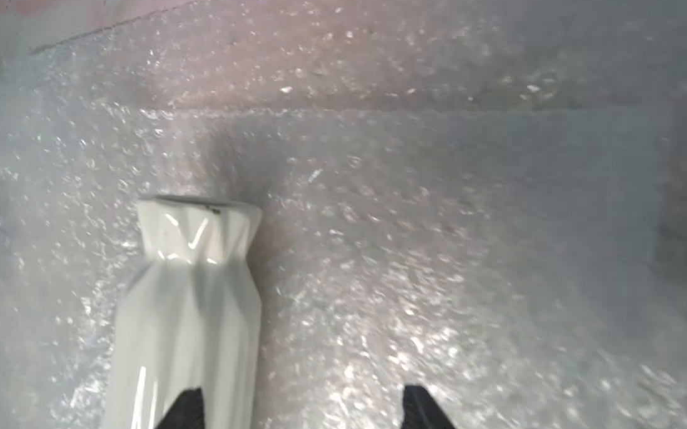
> Which is farther out, the point at (x=142, y=22) or the point at (x=246, y=408)?
A: the point at (x=246, y=408)
B: the point at (x=142, y=22)
B: the point at (x=142, y=22)
> Can you measure the point at (x=142, y=22) to the point at (x=117, y=351)?
A: 17.2 cm
B: 24.8 cm
A: 17.2 cm
> Less than 30 cm from the camera: is that where the point at (x=159, y=144) is?
A: Yes
B: No
A: Yes
> Could you work out the distance between the point at (x=246, y=408) and the point at (x=207, y=122)?
A: 38.1 cm
B: 26.3 cm
C: 12.6 cm
D: 18.2 cm
C: 12.6 cm
> need distance the point at (x=159, y=144) to the point at (x=349, y=52)
A: 5.5 cm
B: 12.0 cm
B: 12.0 cm
> Camera distance of the point at (x=349, y=52)?
A: 17.9 cm
B: 8.3 cm
A: 17.9 cm
> Checking: how far is the point at (x=207, y=122) from my camera right now?
A: 82.9 cm
B: 41.7 cm
C: 21.0 cm
C: 21.0 cm
> How far is the point at (x=344, y=348) from where the picture was taken?
A: 75.7 cm
B: 18.7 cm
C: 29.8 cm
D: 47.5 cm
B: 18.7 cm
